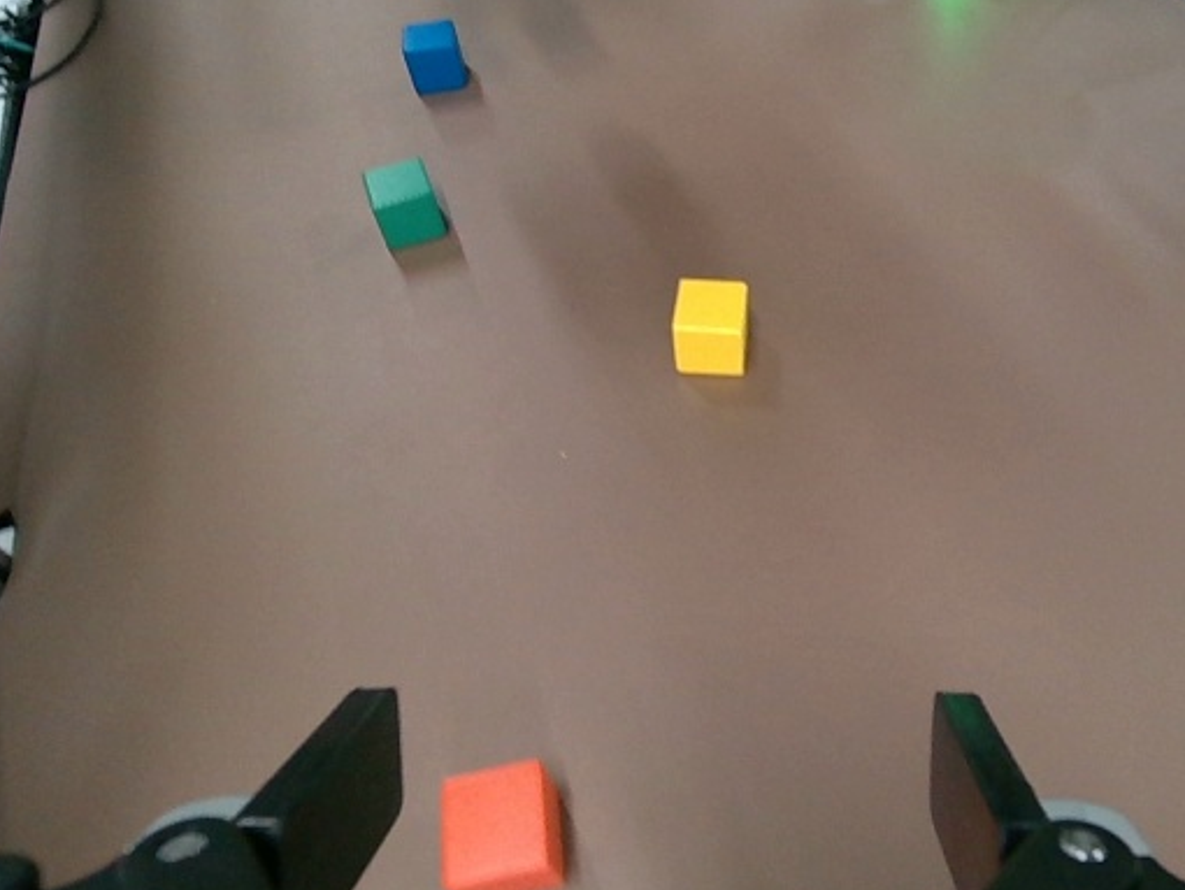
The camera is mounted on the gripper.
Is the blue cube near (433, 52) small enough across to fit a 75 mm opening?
yes
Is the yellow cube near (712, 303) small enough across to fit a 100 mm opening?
yes
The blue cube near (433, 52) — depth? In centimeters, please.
Roughly 85.8 cm.
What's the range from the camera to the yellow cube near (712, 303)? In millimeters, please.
645 mm from the camera.
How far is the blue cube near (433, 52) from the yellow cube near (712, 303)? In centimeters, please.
Around 43.0 cm, point to point.
